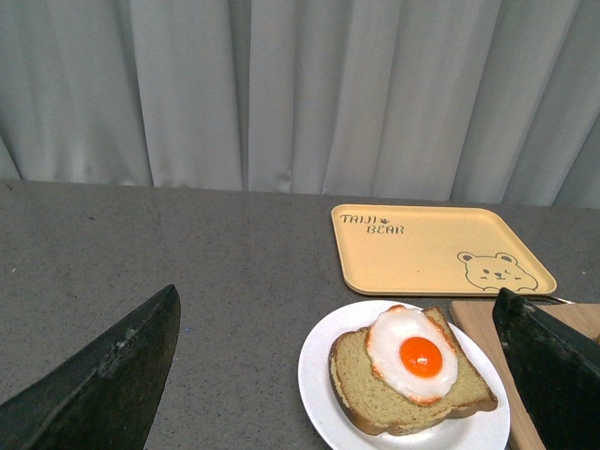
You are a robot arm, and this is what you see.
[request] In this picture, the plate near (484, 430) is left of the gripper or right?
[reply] I'm going with right.
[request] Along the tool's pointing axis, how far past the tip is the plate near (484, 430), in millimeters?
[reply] Around 118 mm forward.
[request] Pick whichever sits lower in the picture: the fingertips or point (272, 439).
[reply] In the picture, point (272, 439) appears lower than the fingertips.
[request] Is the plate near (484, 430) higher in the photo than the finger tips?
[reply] No.
